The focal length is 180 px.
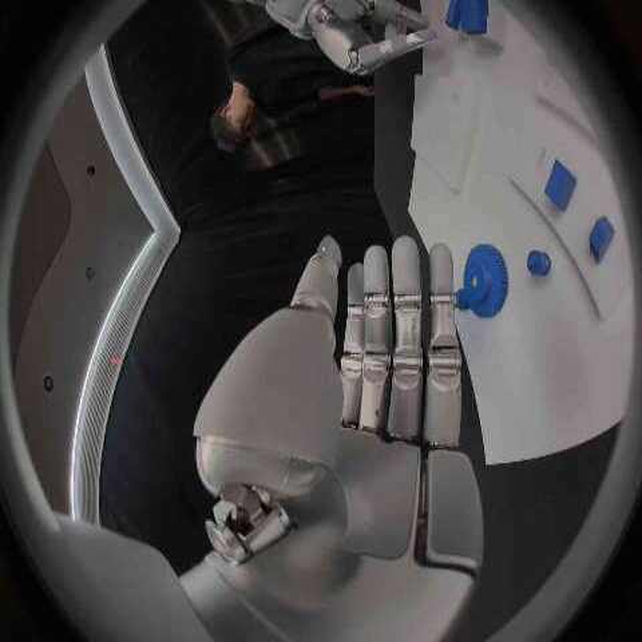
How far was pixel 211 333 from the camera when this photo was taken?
806 mm

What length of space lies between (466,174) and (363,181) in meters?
1.13

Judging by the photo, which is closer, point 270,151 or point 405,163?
point 405,163

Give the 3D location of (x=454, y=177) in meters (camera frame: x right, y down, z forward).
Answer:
(0.160, -0.142, 0.161)

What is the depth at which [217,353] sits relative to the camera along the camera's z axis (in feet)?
2.49

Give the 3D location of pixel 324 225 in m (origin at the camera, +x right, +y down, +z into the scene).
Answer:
(0.001, -0.434, 0.971)

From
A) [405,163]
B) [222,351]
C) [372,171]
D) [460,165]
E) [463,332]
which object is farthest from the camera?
[372,171]

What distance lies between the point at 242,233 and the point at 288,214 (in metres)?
0.32

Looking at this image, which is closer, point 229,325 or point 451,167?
point 451,167

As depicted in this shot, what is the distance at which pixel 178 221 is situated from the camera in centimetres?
120.4

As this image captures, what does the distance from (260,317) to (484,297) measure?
31.21 inches

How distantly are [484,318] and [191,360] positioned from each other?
1058mm

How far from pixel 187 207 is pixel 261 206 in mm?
673

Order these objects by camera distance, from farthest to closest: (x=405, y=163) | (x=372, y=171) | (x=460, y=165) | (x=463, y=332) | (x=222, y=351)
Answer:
(x=372, y=171)
(x=222, y=351)
(x=405, y=163)
(x=463, y=332)
(x=460, y=165)

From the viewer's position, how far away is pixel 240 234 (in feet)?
3.53

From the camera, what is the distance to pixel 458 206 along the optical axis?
171mm

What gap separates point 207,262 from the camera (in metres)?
1.03

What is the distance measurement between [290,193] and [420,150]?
113.3 centimetres

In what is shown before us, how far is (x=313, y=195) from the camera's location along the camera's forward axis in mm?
1105

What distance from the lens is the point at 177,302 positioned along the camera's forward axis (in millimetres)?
941

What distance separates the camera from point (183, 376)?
738 mm

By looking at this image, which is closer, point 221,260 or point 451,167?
point 451,167

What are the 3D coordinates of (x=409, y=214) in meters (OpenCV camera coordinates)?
(0.183, -0.182, 0.335)
